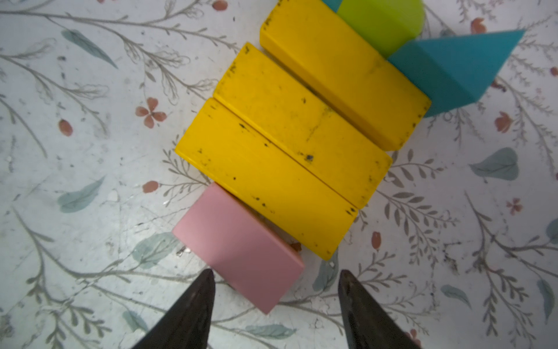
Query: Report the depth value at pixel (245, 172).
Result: Close to 94mm.
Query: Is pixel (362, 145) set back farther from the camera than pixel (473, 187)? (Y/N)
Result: N
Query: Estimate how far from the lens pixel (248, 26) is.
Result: Around 107mm.
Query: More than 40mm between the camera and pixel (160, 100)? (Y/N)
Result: Y
